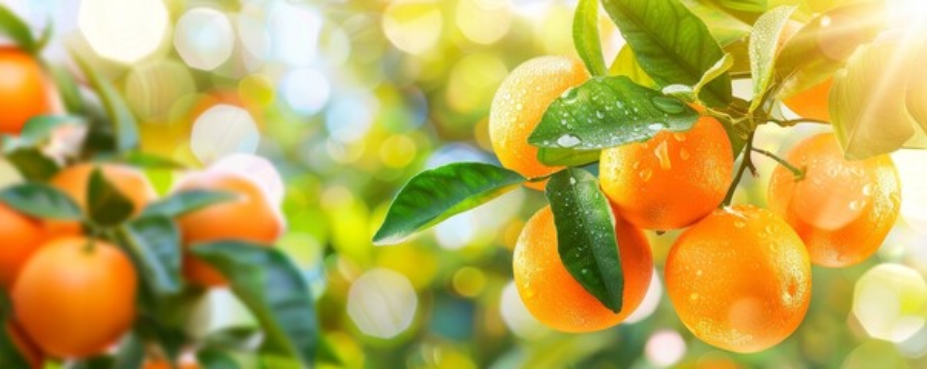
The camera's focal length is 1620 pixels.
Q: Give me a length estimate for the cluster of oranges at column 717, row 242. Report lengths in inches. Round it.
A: 8
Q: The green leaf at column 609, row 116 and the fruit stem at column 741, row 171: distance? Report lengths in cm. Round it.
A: 11
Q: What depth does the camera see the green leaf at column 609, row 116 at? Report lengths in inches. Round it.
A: 29
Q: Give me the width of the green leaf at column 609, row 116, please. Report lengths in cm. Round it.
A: 3
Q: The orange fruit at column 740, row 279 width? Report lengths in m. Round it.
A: 0.07
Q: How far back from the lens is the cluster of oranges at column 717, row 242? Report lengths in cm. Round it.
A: 80
